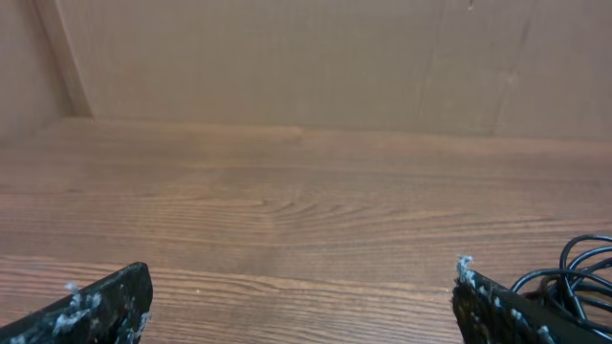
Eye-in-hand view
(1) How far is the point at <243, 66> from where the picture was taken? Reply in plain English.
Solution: Depth: 58.0 cm.
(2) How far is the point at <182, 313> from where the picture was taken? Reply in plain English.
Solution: Depth: 26.7 cm.
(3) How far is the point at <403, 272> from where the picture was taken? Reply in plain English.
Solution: Depth: 31.0 cm.
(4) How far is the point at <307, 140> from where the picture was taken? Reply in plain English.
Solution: Depth: 56.6 cm.
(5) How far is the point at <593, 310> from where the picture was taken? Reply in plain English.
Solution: Depth: 27.6 cm.
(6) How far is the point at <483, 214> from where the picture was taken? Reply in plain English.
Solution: Depth: 39.1 cm.
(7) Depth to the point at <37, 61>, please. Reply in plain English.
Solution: It's 58.7 cm away.
